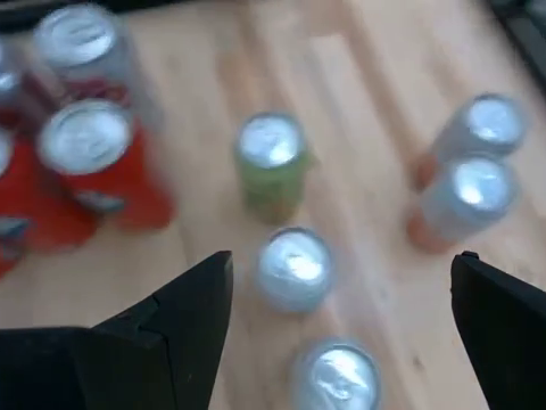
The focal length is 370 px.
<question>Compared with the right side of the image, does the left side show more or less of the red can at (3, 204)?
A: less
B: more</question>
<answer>B</answer>
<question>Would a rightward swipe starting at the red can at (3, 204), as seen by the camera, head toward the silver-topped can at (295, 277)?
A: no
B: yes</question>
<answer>B</answer>
